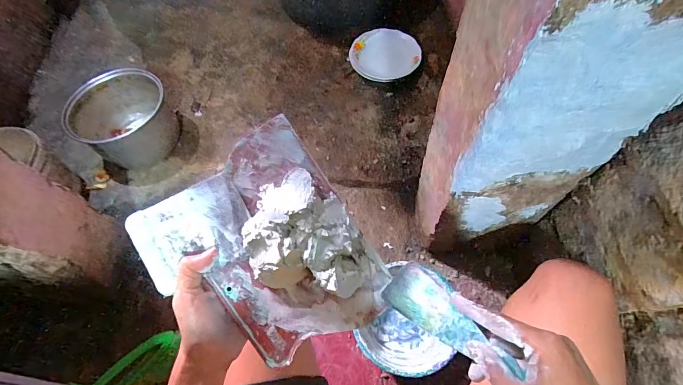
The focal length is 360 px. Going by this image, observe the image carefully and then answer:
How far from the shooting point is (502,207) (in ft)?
1.882

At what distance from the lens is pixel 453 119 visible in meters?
0.466

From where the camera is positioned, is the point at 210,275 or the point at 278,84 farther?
the point at 278,84

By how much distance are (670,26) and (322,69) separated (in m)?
0.974

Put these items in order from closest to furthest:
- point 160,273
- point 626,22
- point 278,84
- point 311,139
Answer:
1. point 626,22
2. point 160,273
3. point 311,139
4. point 278,84

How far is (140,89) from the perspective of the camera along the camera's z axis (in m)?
1.028

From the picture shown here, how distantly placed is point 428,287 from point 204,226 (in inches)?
8.69

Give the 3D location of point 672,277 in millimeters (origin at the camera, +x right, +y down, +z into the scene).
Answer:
(358, 92, 387)

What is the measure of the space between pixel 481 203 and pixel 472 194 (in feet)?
0.142

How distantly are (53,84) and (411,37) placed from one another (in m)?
1.155

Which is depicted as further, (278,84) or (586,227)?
(278,84)

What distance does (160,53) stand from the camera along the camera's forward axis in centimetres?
119.2

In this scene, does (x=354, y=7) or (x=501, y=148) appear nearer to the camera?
(x=501, y=148)

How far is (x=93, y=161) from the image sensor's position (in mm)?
1008

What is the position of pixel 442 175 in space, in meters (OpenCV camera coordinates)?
(0.158, -0.027, 0.557)

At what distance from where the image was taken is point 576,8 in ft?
0.777

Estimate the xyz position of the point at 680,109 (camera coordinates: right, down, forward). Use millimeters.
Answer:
(325, -80, 343)

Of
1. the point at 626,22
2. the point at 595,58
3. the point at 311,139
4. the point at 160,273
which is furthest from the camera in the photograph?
the point at 311,139

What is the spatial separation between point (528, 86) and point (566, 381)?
0.775 feet

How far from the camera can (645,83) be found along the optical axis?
12.32 inches

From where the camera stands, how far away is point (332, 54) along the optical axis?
46.41 inches

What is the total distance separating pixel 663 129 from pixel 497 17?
0.216 metres

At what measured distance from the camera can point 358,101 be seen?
3.501 ft
